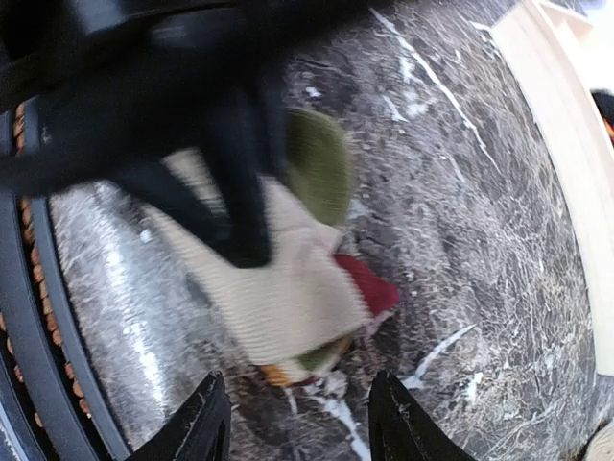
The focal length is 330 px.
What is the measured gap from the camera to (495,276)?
166mm

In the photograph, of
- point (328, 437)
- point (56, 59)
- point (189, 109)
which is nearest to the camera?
point (56, 59)

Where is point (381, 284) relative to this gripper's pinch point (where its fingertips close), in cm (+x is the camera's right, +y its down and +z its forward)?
(2.9, -3.3, 2.0)

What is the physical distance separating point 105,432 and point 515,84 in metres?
0.340

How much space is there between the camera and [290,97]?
6.01 inches

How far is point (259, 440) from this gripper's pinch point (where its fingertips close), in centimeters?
5.4

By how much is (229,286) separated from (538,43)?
26.1 cm

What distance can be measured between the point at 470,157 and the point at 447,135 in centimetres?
2.0

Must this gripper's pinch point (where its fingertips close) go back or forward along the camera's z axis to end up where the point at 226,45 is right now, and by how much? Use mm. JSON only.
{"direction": "back", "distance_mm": 32}

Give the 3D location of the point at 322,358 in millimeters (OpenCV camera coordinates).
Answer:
(9, 44, 108)

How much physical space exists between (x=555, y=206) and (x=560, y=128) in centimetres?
5.8

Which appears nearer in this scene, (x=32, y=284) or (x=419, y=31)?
(x=32, y=284)

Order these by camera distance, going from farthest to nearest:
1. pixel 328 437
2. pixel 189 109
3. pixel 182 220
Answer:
pixel 328 437 → pixel 182 220 → pixel 189 109

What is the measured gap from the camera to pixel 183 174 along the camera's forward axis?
0.369 ft

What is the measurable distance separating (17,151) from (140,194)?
0.321 ft

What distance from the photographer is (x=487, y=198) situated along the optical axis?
0.569 feet

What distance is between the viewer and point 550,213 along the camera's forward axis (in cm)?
18.9

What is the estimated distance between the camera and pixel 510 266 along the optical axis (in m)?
0.171

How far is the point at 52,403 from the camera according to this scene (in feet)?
0.343

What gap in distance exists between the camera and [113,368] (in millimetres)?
116

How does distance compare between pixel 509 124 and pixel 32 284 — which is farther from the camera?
pixel 509 124

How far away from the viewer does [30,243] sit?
0.385ft

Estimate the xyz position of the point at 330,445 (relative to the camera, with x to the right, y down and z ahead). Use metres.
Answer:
(0.015, 0.100, 0.131)

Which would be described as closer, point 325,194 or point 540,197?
point 325,194

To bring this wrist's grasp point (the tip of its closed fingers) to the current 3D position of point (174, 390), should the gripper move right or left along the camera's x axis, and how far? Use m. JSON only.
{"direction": "left", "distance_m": 0.052}

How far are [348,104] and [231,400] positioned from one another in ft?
0.497

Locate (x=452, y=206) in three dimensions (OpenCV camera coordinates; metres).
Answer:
(0.084, -0.013, 0.166)
